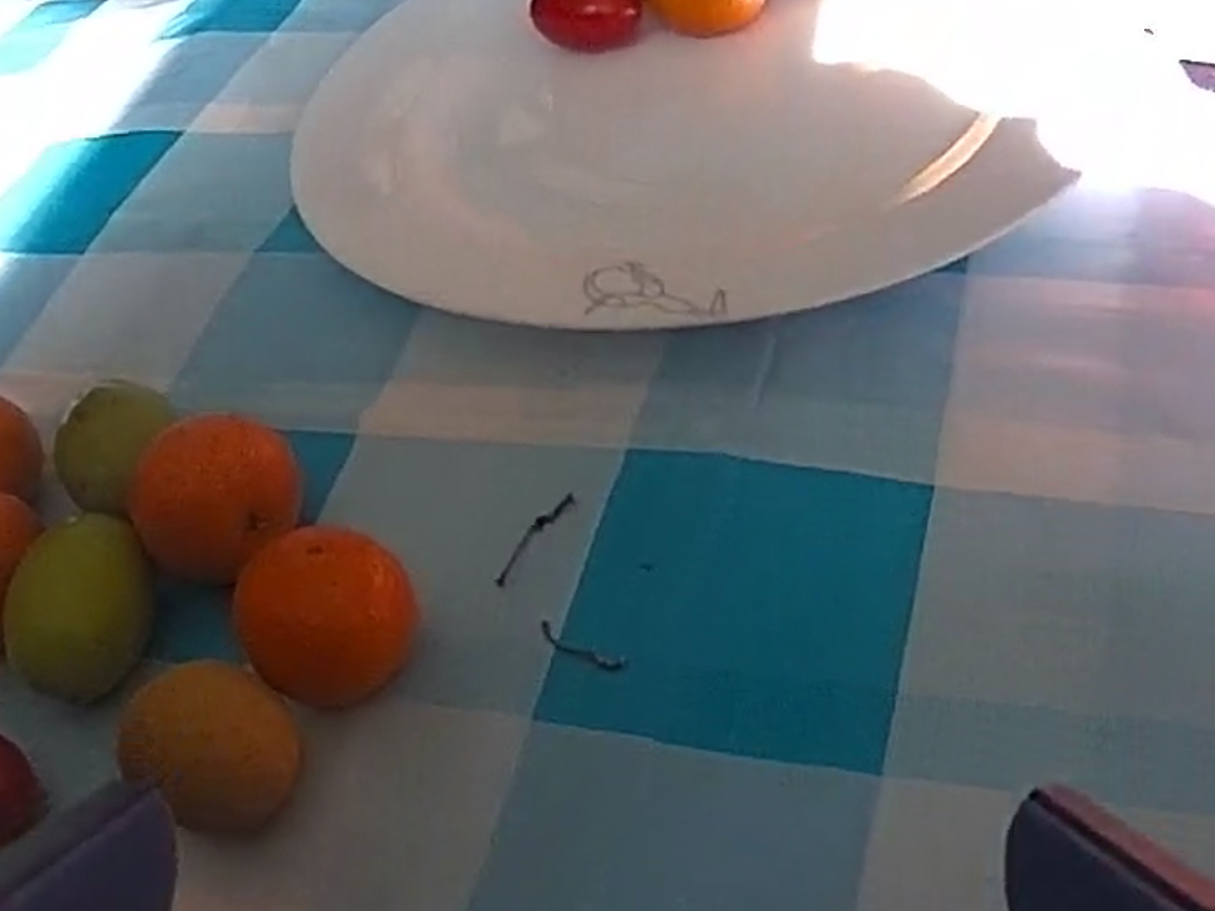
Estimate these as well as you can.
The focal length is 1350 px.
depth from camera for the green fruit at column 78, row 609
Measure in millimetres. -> approx. 224 mm
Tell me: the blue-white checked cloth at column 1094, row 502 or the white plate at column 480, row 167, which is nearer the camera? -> the blue-white checked cloth
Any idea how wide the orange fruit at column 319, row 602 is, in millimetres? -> approx. 29 mm
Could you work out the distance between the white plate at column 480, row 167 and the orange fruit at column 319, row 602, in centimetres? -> approx. 14 cm
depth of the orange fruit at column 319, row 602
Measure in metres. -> approx. 0.21 m
